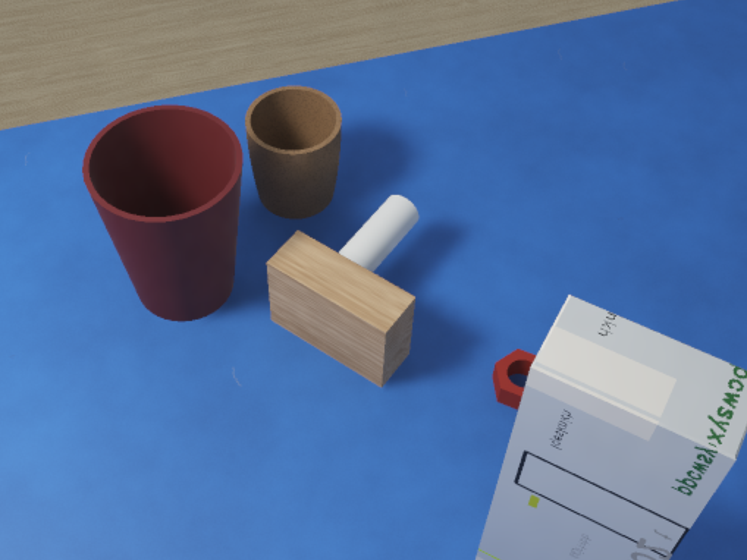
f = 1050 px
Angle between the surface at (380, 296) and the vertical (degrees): 90°
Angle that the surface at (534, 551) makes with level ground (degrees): 90°
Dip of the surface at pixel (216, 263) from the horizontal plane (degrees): 83°
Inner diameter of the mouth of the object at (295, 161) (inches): 2 inches
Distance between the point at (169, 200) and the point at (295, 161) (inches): 3 inches
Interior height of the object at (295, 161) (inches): 2 inches
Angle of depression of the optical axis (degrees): 53°
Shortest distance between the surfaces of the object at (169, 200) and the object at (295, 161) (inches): 1 inch
